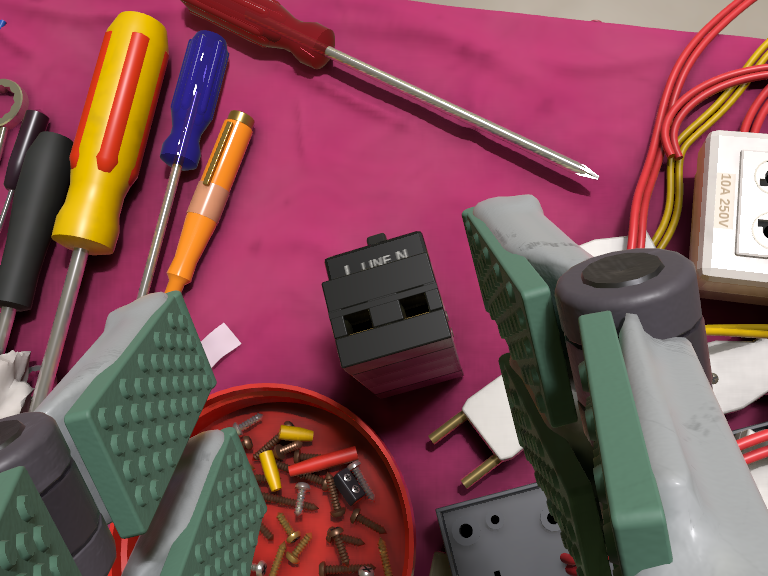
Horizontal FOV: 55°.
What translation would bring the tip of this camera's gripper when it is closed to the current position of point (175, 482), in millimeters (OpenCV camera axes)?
(-33, 14, 4)

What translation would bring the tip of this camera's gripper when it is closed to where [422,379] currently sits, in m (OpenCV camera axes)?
(0.018, 0.011, 0.133)

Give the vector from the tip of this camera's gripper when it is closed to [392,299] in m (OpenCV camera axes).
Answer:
(0.007, -0.018, 0.087)

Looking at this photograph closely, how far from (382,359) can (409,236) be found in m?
0.04

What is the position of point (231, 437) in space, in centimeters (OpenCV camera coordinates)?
(-3.0, 2.9, 14.3)

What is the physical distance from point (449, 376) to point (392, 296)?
0.07 m

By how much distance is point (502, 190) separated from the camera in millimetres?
293

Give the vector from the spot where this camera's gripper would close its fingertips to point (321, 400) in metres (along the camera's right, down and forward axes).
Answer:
(-0.018, 0.019, 0.135)

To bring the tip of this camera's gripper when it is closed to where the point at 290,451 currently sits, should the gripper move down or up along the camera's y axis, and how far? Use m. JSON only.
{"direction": "down", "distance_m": 0.039}

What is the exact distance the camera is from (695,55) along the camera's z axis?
0.29 metres

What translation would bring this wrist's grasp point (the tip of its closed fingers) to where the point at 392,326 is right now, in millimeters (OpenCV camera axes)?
(7, -10, 85)

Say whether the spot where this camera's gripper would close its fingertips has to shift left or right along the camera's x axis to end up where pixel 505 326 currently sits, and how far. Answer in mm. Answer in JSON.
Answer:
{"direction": "right", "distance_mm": 23}

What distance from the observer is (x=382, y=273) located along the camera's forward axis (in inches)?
8.56

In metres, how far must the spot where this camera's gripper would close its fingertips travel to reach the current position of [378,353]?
0.08

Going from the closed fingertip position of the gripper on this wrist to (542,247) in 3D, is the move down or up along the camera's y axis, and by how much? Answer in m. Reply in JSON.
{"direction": "up", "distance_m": 0.027}

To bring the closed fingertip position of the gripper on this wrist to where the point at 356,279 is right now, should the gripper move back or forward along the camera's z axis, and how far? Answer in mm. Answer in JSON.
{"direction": "forward", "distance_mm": 91}

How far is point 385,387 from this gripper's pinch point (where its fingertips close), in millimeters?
131

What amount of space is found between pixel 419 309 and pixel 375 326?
19 mm

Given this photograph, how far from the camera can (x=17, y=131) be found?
1.106 feet

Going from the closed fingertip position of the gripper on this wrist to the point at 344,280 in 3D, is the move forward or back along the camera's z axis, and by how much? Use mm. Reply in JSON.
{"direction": "forward", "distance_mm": 91}
